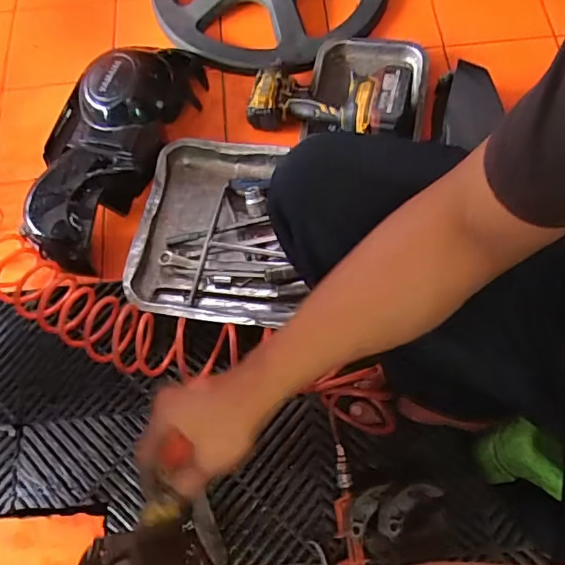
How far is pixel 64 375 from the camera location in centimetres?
73.9

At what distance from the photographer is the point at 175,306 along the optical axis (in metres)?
0.73

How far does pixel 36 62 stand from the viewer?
1.04 meters

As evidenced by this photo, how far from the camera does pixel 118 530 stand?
0.65 m

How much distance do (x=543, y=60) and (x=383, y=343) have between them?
32.21 inches

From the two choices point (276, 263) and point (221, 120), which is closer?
point (276, 263)

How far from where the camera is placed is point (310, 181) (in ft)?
1.48

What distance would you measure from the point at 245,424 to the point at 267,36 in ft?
2.69

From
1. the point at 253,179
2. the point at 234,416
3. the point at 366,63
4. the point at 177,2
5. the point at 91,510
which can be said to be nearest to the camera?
the point at 234,416

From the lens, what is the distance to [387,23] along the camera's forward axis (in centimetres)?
93.2

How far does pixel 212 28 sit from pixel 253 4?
0.09 metres

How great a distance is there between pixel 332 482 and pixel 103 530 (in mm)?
297

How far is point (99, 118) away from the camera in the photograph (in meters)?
0.85

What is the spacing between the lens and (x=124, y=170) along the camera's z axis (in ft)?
2.48

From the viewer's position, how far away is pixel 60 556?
648 millimetres

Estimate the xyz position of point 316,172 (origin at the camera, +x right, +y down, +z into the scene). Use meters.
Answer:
(0.030, -0.097, 0.455)

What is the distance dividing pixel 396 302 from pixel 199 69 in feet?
2.32

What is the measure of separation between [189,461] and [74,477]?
36.8 cm

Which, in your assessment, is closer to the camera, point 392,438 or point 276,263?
point 392,438

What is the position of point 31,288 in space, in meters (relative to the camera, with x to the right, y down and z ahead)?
(-0.388, 0.010, 0.798)

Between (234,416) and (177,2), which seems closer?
(234,416)

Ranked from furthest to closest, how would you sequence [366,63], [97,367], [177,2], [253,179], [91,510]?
1. [177,2]
2. [366,63]
3. [253,179]
4. [97,367]
5. [91,510]

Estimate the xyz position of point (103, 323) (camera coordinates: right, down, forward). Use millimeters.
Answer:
(-262, 60, 758)
